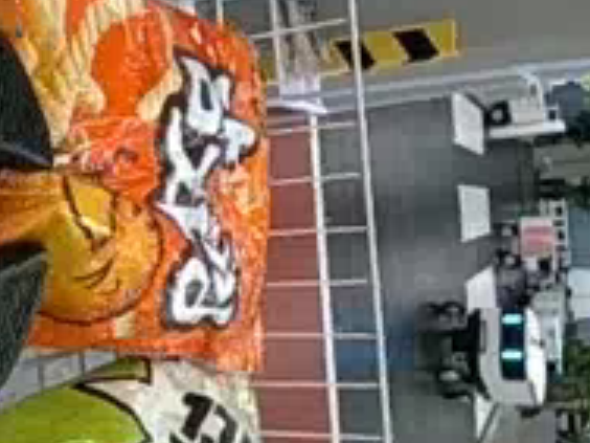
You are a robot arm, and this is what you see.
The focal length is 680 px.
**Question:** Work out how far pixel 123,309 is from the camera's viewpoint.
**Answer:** About 23.0 cm.

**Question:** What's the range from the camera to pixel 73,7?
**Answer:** I'd say 20.0 cm.

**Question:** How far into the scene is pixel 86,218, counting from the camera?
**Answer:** That's 19.8 cm.

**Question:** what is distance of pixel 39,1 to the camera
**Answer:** Its depth is about 18.6 cm.

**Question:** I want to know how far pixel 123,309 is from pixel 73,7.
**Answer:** Looks like 9.9 cm.

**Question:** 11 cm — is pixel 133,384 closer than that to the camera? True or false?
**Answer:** False

